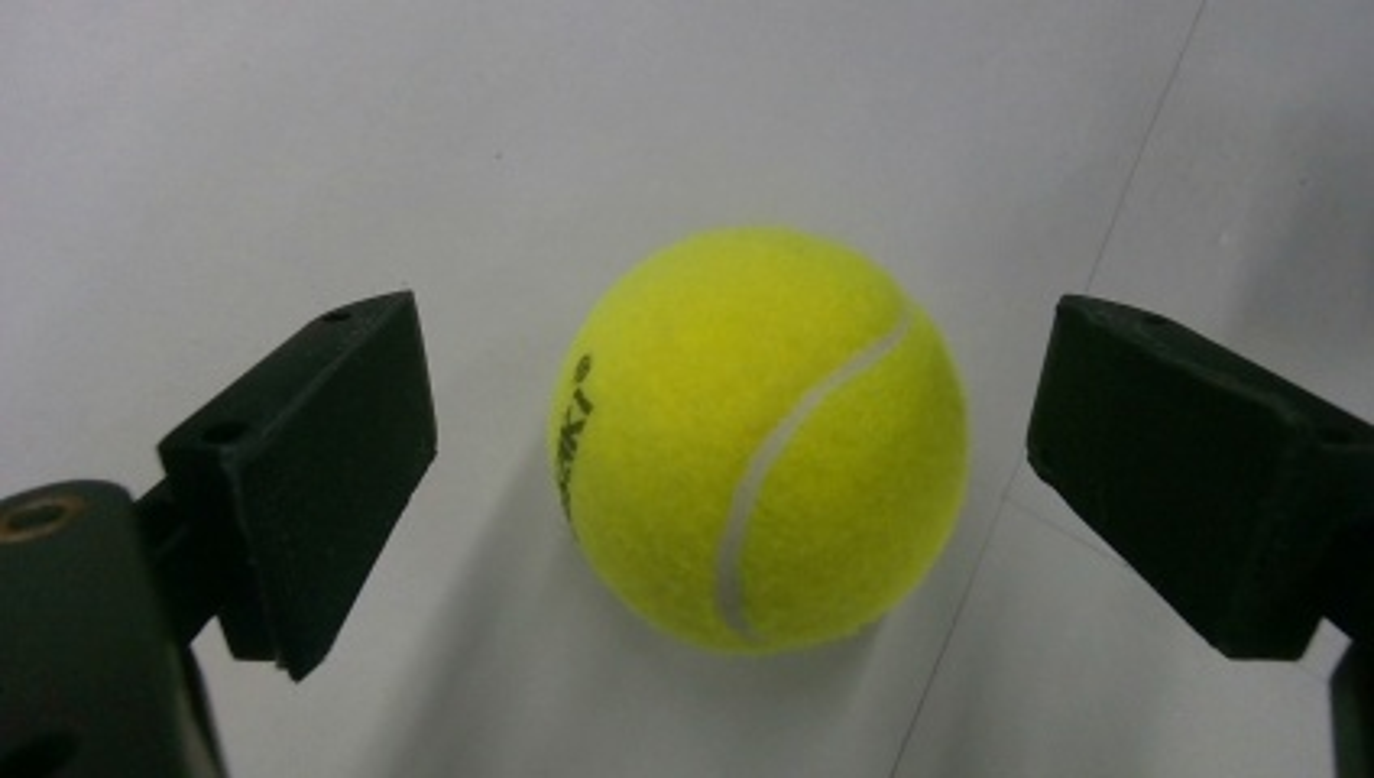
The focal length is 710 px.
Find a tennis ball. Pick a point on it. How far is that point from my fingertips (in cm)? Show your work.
Where the fingertips would meet: pixel (718, 359), depth ≈ 10.8 cm
Tennis ball: pixel (759, 445), depth ≈ 8.4 cm
Forward = object depth - fingertip depth = 8.4 - 10.8 = -2.4 cm
Right of the fingertips ≈ 0.4 cm
Down from the fingertips ≈ 1.1 cm
Straight-line distance = sqrt(forward^2 + right^2 + down^2) = sqrt((-2.4)^2 + 0.4^2 + 1.1^2) = 2.7 cm
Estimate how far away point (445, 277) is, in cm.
15.3
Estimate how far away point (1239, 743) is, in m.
0.143
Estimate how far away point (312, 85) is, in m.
0.164
